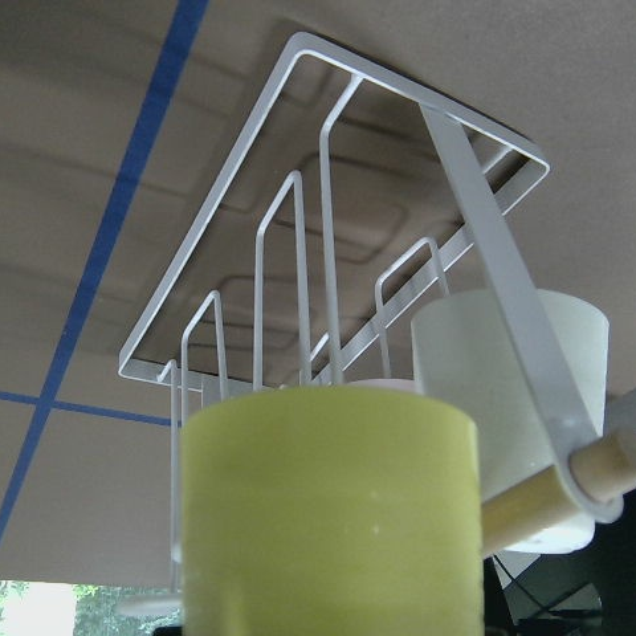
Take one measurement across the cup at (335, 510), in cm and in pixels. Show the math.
True size ≈ 5.7 cm
Endpoints: (183, 510), (478, 510)
Size in pixels = 478 − 183 = 295 px
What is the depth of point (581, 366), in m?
0.21
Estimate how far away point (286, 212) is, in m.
0.30
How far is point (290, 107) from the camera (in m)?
0.25
